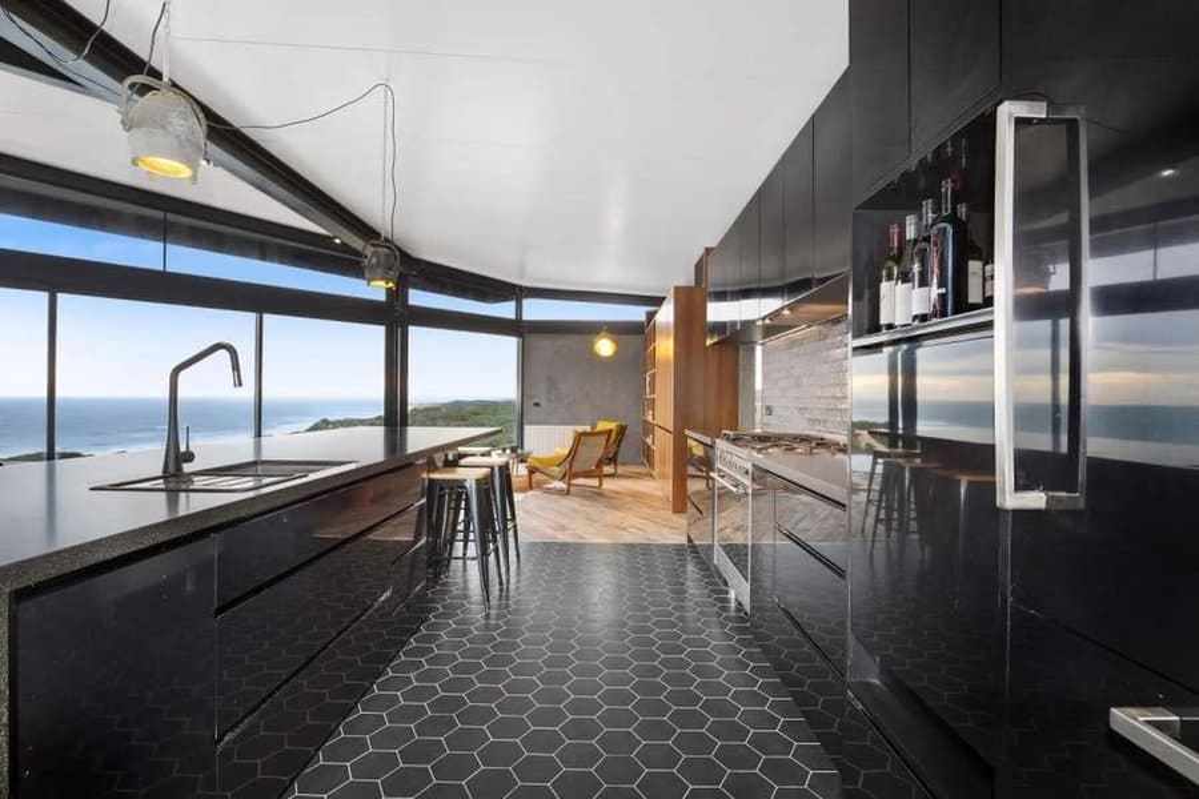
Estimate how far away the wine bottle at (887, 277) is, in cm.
158.4
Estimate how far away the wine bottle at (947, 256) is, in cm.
131.7
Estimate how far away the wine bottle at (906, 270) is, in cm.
145.8
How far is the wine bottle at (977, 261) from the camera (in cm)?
127.9
